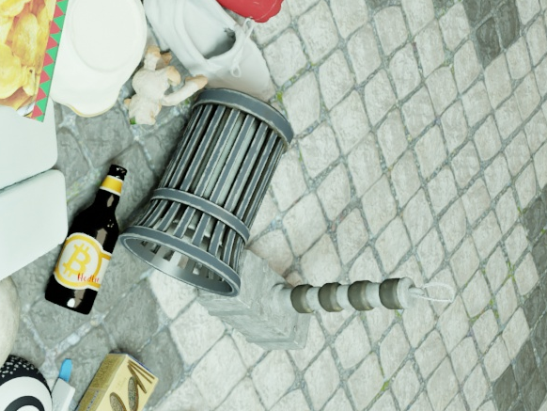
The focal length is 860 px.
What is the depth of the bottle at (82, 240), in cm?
105.6
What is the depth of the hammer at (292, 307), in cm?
113.7
